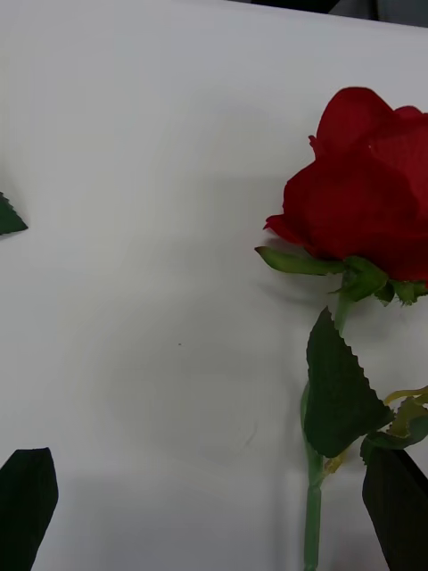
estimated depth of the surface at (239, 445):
6 inches.
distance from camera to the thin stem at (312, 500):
6 inches.
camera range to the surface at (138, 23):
8 inches.
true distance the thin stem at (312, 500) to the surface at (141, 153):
7 inches.
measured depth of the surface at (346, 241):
5 inches.
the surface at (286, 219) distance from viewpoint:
6 inches.
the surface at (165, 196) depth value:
7 inches.
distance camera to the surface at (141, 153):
7 inches.
